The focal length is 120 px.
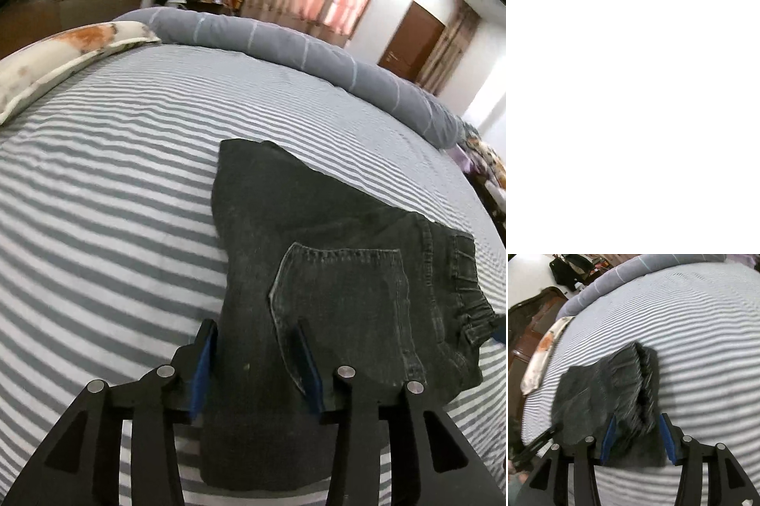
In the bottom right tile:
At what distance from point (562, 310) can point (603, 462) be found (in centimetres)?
117.8

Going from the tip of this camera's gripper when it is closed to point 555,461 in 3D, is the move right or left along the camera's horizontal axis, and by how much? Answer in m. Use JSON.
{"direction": "left", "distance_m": 0.056}

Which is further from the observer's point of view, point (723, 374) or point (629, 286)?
point (629, 286)

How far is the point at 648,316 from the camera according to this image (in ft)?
0.906

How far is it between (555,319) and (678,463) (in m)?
1.562

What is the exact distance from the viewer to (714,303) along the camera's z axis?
0.192m

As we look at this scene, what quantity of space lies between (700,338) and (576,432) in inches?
11.67

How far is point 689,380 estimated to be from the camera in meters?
0.160

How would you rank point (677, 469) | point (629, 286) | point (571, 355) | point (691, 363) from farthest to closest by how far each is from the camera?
point (629, 286)
point (571, 355)
point (691, 363)
point (677, 469)

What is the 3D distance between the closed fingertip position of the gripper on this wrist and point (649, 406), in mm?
36

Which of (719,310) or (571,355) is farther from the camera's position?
(571,355)

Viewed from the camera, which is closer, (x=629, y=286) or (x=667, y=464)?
(x=667, y=464)

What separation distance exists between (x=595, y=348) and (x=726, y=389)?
0.339m

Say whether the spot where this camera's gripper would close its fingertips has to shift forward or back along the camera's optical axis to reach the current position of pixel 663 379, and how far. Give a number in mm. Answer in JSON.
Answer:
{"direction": "forward", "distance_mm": 56}

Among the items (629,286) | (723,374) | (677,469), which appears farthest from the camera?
(629,286)

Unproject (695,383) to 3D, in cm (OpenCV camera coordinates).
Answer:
(8.7, 0.5, 15.4)

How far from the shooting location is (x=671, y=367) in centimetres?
18.5

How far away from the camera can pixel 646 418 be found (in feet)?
0.501

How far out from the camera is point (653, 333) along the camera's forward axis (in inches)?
9.42

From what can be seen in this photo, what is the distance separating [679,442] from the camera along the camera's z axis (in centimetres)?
7.2

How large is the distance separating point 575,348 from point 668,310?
14.62 inches

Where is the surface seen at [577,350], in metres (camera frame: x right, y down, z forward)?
(-0.217, -0.117, 0.411)

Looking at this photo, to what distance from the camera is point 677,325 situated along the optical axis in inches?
8.52

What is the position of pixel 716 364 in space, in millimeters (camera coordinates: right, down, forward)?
(122, -24, 147)

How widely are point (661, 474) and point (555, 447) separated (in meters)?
0.135

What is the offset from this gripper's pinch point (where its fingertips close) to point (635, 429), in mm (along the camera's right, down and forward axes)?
(-2, 22, 21)

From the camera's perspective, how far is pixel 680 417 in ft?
0.476
